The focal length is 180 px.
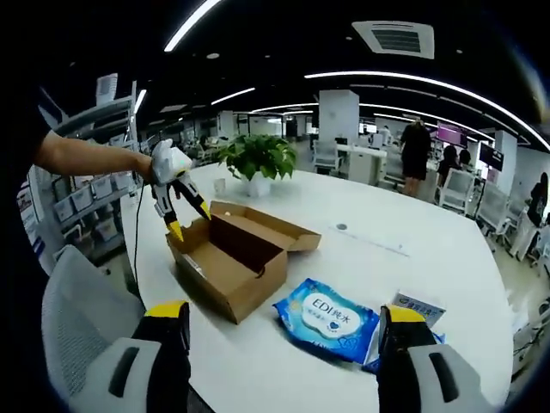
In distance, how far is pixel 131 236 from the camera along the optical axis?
0.559 meters

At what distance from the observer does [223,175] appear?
4.200 ft

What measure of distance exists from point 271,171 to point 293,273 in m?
0.497

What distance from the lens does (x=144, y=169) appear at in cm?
28.6

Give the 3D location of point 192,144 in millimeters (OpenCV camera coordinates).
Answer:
(-3055, -2596, 5194)

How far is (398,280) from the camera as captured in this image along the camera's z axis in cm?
36.5

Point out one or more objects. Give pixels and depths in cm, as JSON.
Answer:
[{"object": "white table", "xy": [430, 284], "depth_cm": 33.3}]

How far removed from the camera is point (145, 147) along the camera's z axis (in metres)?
4.317

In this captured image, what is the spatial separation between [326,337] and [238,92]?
609.3cm

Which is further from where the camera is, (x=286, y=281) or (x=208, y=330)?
(x=286, y=281)

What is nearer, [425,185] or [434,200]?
[434,200]

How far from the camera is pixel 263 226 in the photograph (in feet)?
1.885

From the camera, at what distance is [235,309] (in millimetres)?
275

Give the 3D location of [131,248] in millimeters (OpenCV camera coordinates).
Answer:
(-555, 99, 490)

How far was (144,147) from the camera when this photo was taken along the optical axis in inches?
169.06

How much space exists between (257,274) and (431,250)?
0.550 metres

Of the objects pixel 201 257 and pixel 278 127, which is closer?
pixel 201 257

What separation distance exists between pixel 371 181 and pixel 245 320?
10.927 feet
